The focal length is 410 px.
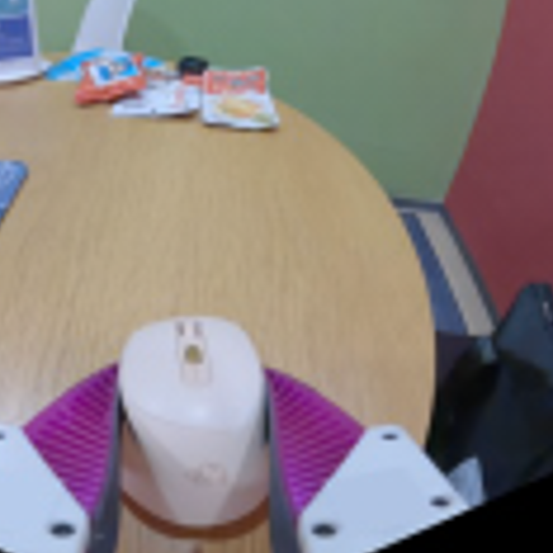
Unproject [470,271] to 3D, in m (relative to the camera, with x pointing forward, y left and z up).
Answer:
(1.487, -0.764, -0.007)

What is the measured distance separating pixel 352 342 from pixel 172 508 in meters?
0.153

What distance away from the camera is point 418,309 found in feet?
0.937

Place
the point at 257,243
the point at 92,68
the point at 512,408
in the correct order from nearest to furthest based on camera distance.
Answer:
the point at 257,243 < the point at 512,408 < the point at 92,68

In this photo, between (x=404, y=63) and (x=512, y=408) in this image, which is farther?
(x=404, y=63)

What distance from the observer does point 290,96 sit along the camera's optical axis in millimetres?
1299

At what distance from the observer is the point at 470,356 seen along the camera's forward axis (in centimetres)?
38.9

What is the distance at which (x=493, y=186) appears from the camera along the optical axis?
1340 millimetres

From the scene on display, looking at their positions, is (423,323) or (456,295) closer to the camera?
(423,323)

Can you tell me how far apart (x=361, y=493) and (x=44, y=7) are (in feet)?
4.682

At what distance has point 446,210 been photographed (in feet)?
5.447

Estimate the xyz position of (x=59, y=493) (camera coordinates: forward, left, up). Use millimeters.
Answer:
(72, 44, -50)

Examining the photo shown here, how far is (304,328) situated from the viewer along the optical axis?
256mm

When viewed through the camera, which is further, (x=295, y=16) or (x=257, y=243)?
(x=295, y=16)

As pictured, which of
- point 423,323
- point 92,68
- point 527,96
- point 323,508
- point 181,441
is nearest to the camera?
point 323,508

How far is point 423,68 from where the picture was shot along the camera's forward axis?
4.106 ft

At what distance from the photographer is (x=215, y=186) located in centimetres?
33.8

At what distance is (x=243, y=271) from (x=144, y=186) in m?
0.118

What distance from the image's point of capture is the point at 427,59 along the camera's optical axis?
4.021ft

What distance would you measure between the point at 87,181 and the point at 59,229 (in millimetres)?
62

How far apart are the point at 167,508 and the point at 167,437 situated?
41 mm

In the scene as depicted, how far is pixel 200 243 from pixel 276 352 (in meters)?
0.099

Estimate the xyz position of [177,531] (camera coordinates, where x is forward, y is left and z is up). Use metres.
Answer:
(0.159, 0.037, -0.119)
